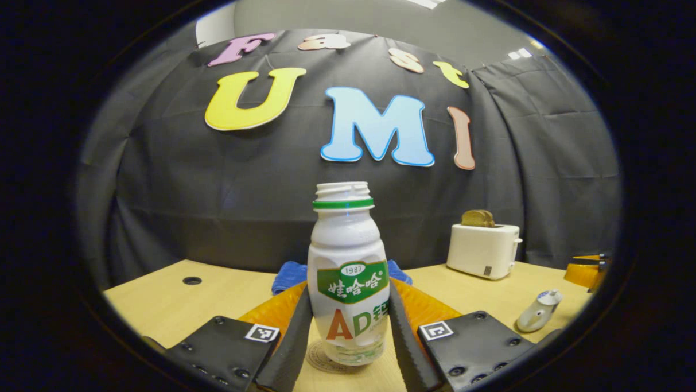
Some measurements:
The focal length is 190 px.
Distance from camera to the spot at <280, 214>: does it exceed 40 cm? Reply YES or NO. YES
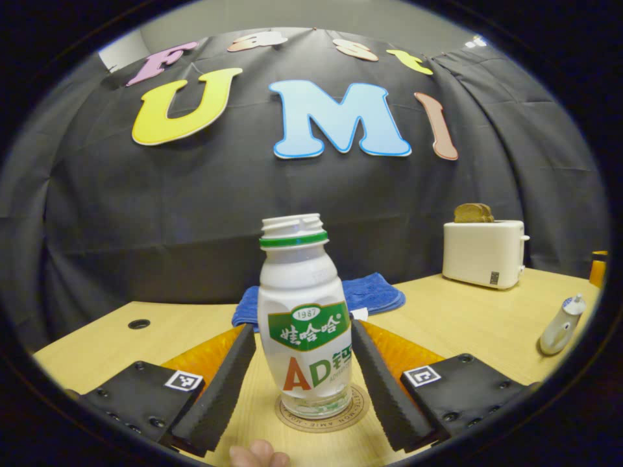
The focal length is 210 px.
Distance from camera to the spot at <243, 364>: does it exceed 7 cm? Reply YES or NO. YES
